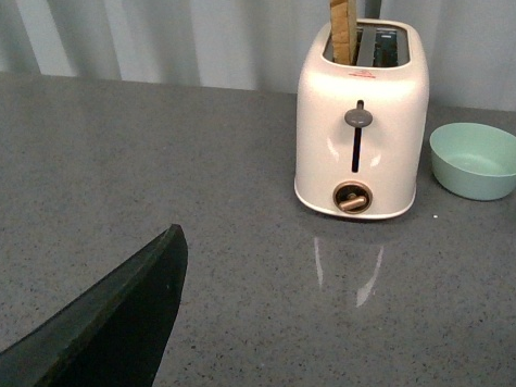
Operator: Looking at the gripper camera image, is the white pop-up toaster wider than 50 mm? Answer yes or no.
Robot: Yes
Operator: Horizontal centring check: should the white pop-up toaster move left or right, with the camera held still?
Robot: left
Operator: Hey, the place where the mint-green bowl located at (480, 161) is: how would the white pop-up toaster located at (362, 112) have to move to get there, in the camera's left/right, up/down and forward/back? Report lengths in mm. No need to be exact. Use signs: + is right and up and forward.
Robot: (176, -46, 198)
